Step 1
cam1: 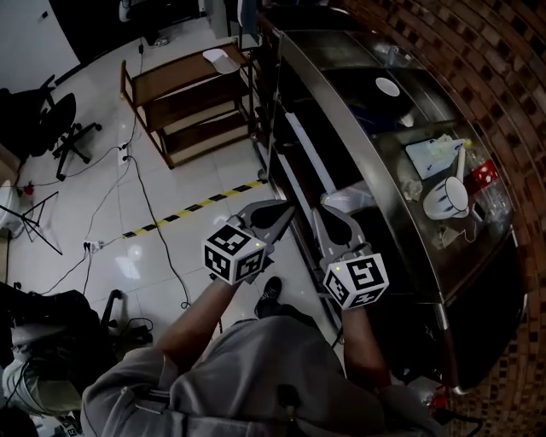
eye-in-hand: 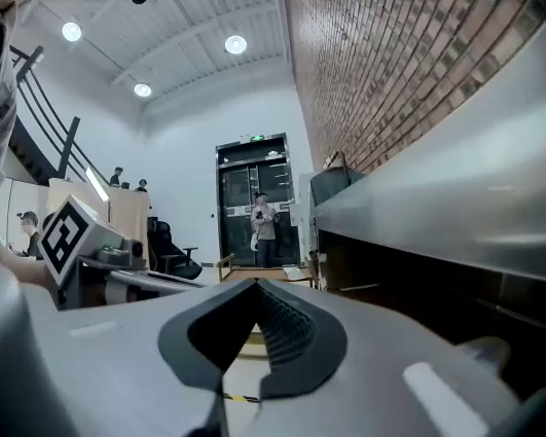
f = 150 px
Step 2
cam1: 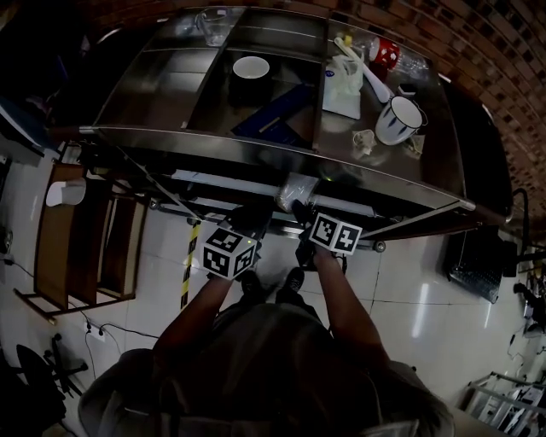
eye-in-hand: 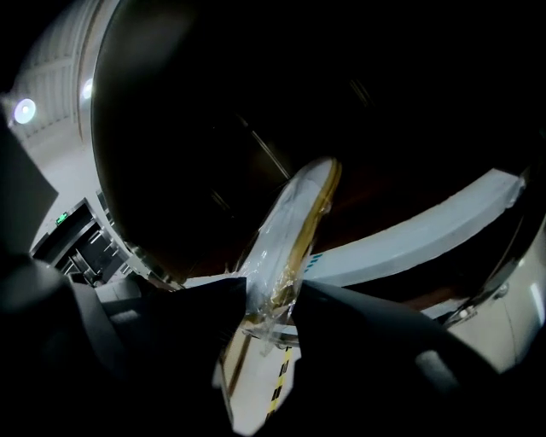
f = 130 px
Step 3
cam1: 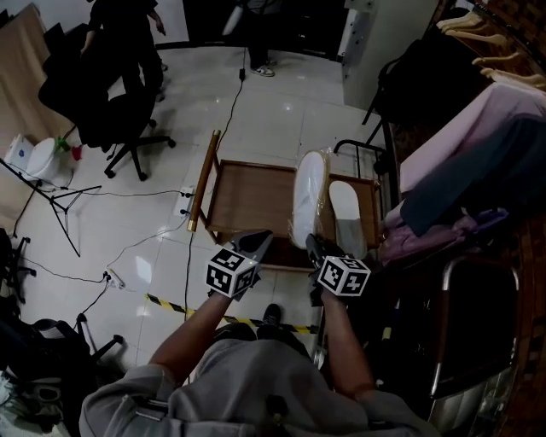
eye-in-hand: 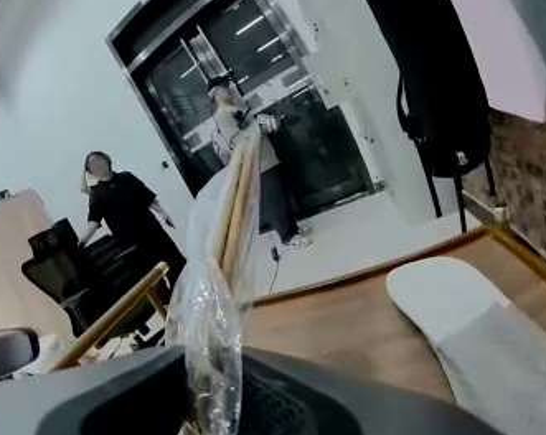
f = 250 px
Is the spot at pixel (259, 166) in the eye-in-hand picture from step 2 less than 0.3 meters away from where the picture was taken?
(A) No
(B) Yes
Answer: (A)
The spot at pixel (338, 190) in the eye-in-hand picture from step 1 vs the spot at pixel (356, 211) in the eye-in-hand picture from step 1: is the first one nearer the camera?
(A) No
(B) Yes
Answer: (A)
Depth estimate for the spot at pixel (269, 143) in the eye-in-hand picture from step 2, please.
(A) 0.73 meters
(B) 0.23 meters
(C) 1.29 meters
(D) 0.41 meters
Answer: (D)
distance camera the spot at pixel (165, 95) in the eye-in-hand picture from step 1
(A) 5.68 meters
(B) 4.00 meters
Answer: (B)
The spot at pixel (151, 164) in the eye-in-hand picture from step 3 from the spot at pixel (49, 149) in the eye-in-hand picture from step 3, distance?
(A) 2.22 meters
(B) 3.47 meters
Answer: (A)
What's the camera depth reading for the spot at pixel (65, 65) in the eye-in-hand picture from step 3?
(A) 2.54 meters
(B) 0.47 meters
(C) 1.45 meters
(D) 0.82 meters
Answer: (A)
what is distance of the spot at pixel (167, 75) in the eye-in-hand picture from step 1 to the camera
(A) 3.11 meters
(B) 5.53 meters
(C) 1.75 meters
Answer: (A)
